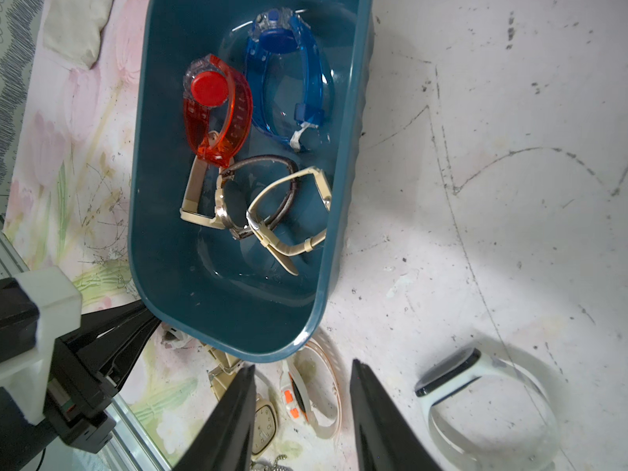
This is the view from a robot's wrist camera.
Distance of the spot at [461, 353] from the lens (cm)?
17.0 cm.
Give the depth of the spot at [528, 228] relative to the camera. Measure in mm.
158 mm.
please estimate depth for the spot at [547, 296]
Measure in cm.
15.6 cm.
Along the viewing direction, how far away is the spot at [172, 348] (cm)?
27.6 cm.
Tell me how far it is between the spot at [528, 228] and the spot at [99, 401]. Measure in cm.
29.4 cm.
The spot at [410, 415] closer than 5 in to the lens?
No.
